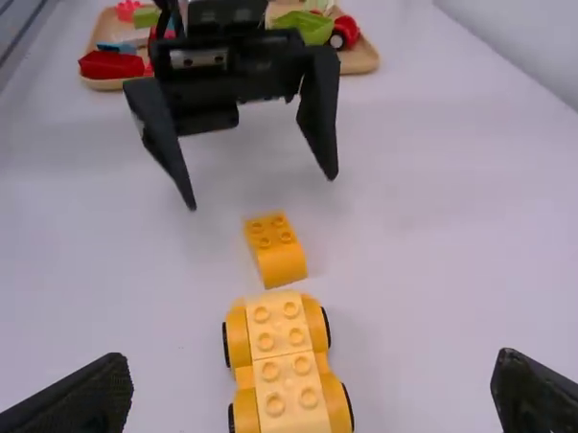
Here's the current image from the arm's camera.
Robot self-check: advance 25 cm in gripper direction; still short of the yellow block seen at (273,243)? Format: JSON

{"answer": false}

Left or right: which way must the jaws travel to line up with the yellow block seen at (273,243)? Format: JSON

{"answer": "left"}

